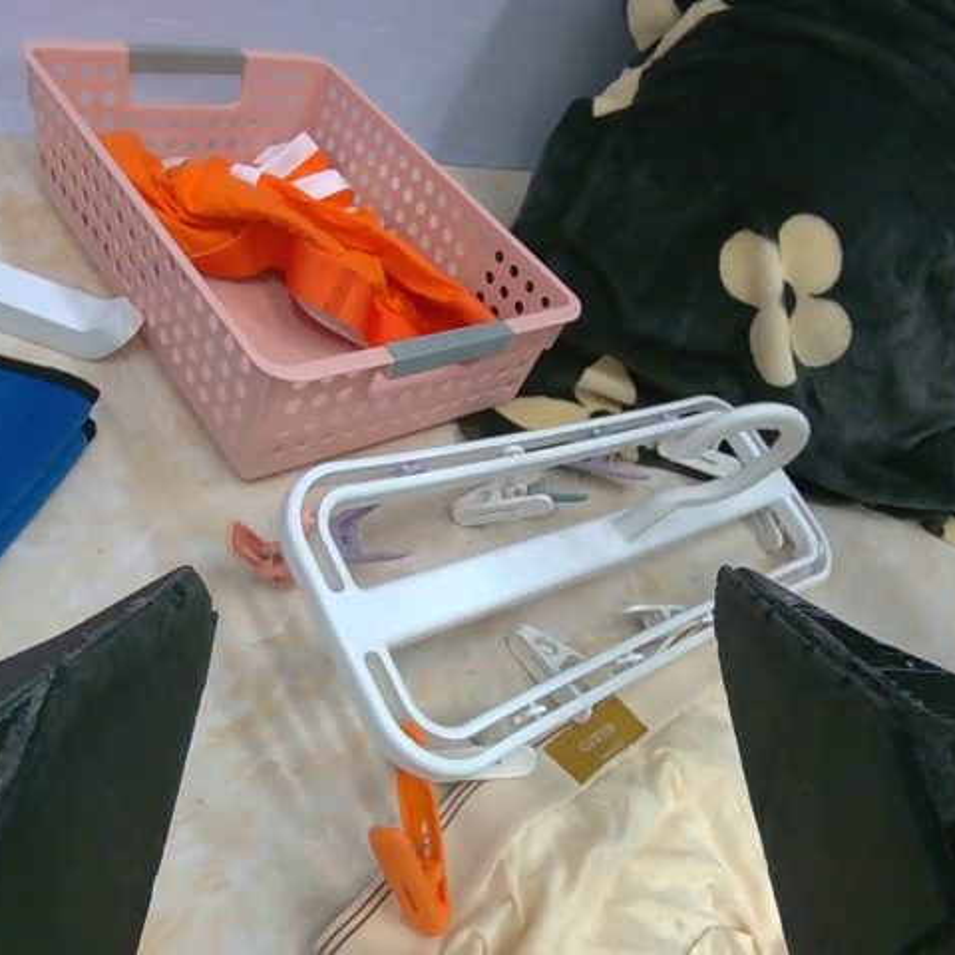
Prompt: Would the hand remain short of the small brown label seen at (591, 741) following a 5 cm forward move along its axis?
Response: yes

Prompt: Would the hand remain short of the orange clip seen at (402, 846) following a 4 cm forward move along its axis?
Response: no

Prompt: Is the small brown label seen at (591, 741) to the gripper's left or to its right?
Response: right

Prompt: How far left or right of the fingertips is the orange clip seen at (402, 846)?
Response: 2.1 cm left

